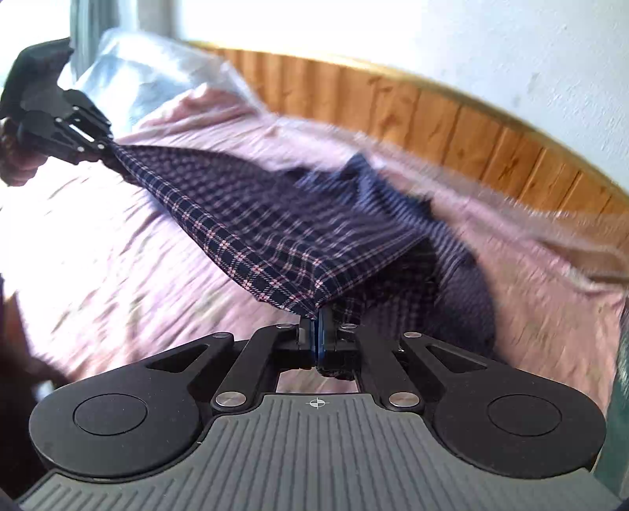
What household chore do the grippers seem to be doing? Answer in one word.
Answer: Folding
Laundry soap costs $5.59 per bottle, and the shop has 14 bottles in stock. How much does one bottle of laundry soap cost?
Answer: $5.59
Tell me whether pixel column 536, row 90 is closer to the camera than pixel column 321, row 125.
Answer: yes
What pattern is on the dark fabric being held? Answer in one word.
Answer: Checked
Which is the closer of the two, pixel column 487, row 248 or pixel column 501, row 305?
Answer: That's pixel column 501, row 305.
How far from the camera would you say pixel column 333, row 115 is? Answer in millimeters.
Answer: Close to 662 mm.
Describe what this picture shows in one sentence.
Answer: Two black grippers hold a dark checked cloth item over a bed with a pink sheet, beside a curved wood-panelled surface.
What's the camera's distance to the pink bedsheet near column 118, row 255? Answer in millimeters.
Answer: Somewhere near 374 mm.
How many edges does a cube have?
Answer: 12 edges
